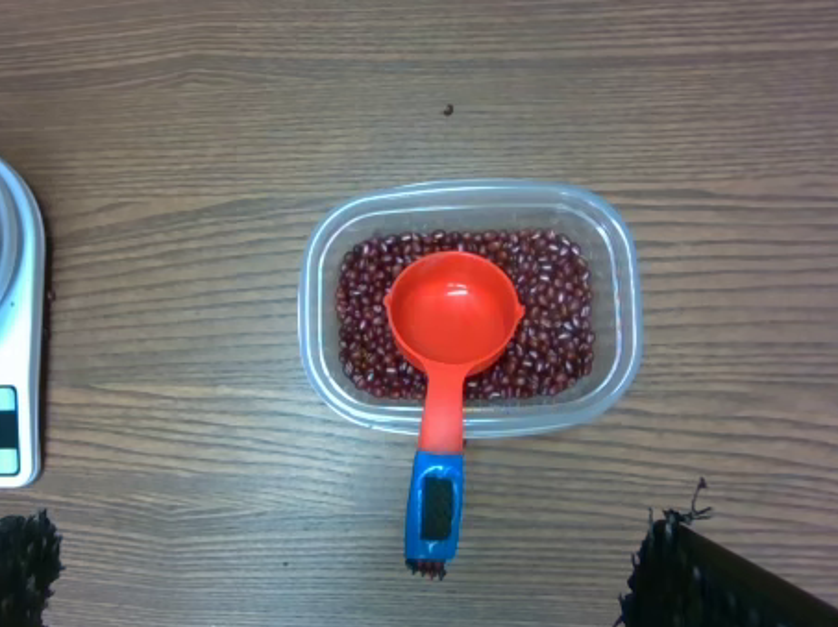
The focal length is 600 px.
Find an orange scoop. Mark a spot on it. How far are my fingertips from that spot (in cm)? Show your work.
Where the fingertips would meet: at (349, 550), depth ≈ 9.5 cm
Orange scoop: at (452, 302), depth ≈ 31.4 cm
Forward = object depth − fingertip depth = 31.4 − 9.5 = 21.9 cm
Right of the fingertips ≈ 5.3 cm
Down from the fingertips ≈ -4.9 cm
Straight-line distance = √(forward² + right² + down²) = √(21.9² + 5.3² + (-4.9)²) = 23.1 cm
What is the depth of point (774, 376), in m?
0.331
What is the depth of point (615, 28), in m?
0.368
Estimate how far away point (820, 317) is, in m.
0.332
